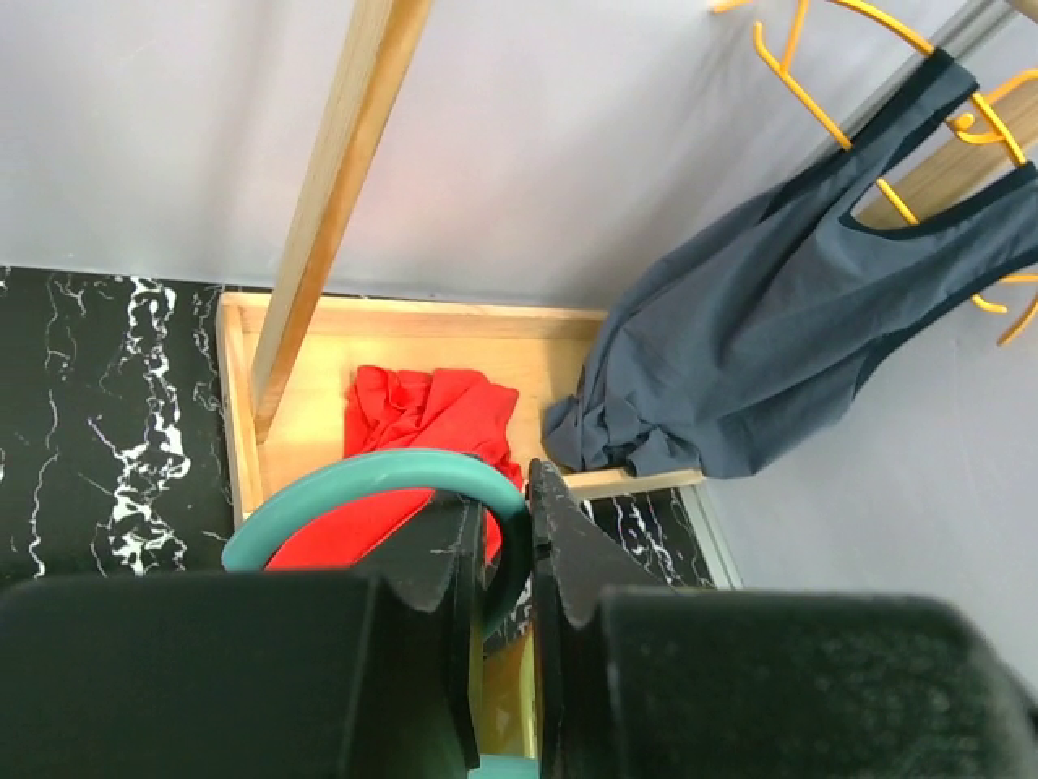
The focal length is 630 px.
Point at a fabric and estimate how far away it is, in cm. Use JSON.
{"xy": [748, 340], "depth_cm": 66.3}
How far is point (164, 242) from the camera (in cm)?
59.6
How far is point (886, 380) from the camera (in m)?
0.682
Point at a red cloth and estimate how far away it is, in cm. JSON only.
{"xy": [441, 409], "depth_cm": 63.8}
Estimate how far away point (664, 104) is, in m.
0.608
